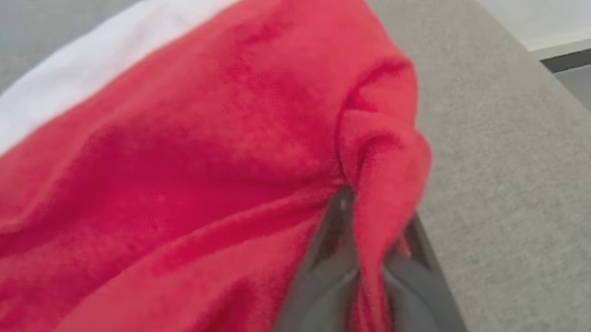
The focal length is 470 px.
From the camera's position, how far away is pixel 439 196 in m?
0.188

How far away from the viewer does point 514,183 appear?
19.3 centimetres

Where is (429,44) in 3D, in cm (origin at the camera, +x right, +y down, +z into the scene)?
(7.9, -7.2, 26.9)

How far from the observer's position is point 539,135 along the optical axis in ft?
0.706

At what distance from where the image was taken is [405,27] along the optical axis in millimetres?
283

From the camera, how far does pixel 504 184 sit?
19.3 cm

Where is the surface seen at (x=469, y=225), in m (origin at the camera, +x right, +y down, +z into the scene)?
(0.070, 0.024, 0.178)

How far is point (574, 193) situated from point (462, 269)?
7.2cm

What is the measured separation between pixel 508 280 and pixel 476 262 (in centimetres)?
1.3

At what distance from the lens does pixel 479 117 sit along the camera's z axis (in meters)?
0.223

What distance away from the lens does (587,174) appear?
19.7cm

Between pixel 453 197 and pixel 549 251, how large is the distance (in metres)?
0.045

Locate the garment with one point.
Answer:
(160, 219)

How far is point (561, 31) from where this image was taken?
638 mm
